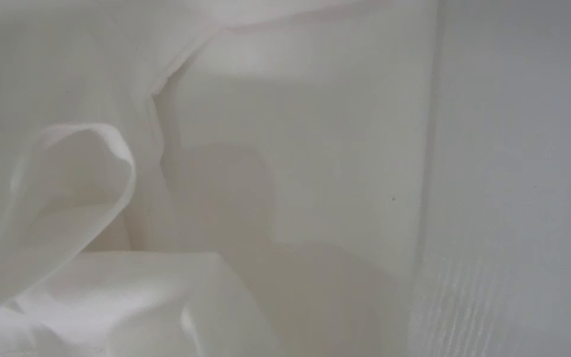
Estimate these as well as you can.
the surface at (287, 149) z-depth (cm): 16.7
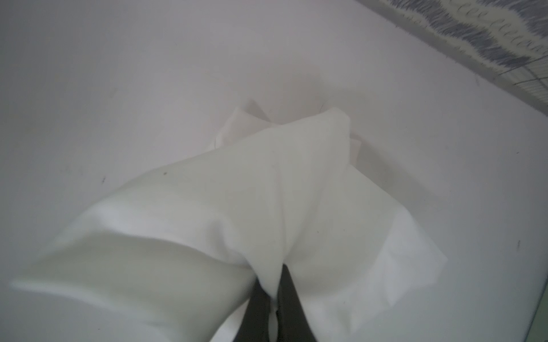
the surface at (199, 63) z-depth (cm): 27.3
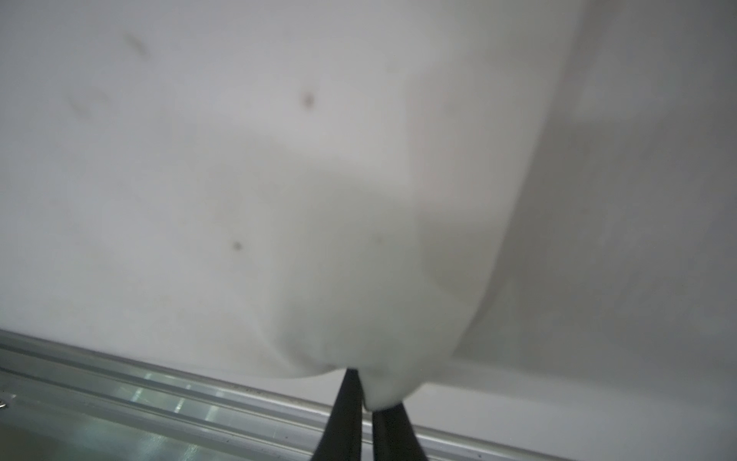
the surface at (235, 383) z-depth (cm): 12.5
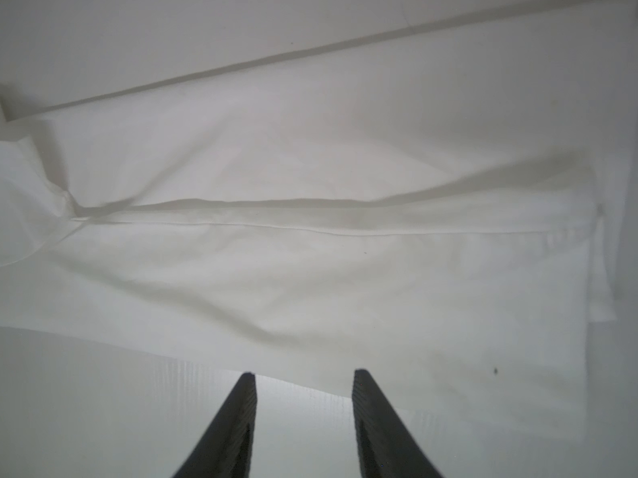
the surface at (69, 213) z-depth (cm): 27.8
